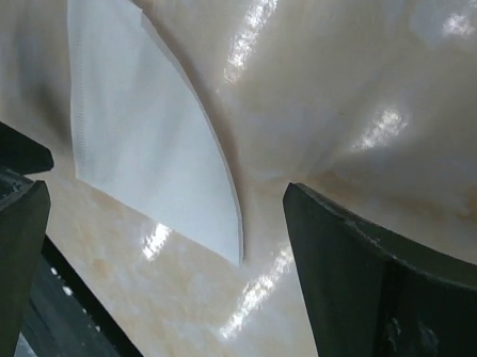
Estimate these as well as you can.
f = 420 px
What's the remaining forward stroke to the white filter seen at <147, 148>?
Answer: 4.8 centimetres
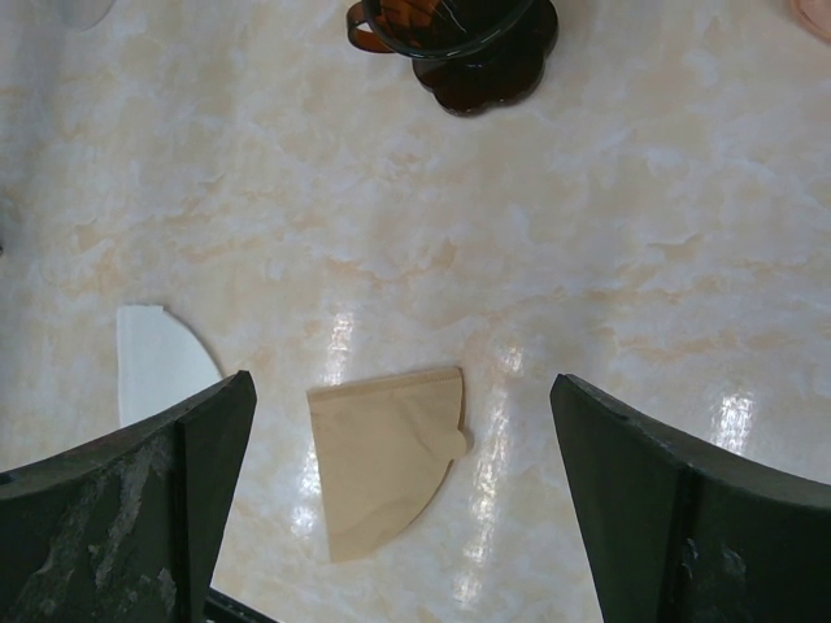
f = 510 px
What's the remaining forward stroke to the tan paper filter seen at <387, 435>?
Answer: 7.7 centimetres
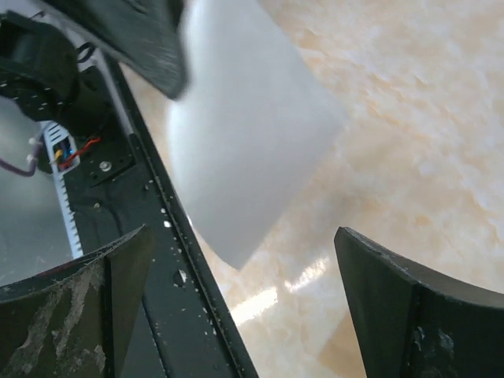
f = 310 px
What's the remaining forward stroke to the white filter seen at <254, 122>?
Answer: 4.4 centimetres
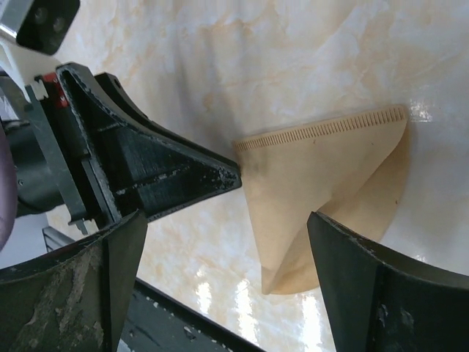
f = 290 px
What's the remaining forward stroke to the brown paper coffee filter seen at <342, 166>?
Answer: 2.7 centimetres
